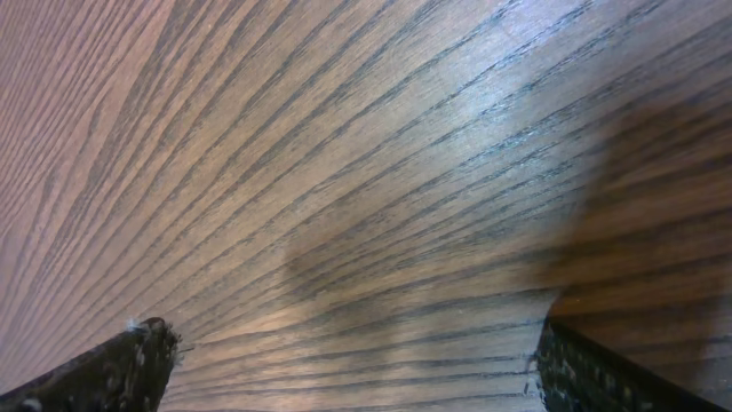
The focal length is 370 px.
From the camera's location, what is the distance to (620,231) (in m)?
0.083

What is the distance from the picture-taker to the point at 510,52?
0.279ft

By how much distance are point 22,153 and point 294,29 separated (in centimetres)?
21.7

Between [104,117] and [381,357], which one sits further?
[104,117]

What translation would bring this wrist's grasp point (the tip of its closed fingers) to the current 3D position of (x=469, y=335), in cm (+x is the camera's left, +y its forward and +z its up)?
(-3.1, 1.2, -0.3)

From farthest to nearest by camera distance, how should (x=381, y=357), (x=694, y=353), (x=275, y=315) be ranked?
(x=275, y=315)
(x=381, y=357)
(x=694, y=353)

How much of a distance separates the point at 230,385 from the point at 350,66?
15.1 centimetres

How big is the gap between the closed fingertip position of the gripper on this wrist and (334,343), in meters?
0.042

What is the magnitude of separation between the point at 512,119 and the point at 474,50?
0.019 metres

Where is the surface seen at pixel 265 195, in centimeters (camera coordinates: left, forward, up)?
(3.5, 13.2, 0.3)

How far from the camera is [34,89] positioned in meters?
0.196

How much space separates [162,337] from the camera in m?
0.088

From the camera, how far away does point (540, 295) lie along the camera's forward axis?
3.72 inches

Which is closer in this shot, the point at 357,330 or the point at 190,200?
the point at 357,330

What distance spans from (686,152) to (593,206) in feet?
0.064

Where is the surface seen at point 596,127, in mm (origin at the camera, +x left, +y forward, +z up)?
(-51, 80, 17)

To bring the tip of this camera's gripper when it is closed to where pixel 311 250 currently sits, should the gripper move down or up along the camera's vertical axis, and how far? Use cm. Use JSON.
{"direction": "up", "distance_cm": 1.9}

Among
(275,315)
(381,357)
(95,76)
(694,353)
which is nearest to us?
(694,353)

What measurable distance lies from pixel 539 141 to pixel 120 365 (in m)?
0.101

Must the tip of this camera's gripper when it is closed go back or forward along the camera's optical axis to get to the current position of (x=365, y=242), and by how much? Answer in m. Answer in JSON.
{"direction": "forward", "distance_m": 0.022}

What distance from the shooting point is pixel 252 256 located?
143mm

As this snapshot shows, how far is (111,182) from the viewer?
18.0cm

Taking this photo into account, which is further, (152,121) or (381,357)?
(152,121)

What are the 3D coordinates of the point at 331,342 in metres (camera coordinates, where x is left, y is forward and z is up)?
(0.011, 0.133, -0.050)

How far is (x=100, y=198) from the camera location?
18.9cm

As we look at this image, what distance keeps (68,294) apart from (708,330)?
30.8 centimetres

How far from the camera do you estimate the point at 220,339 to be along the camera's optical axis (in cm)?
16.7
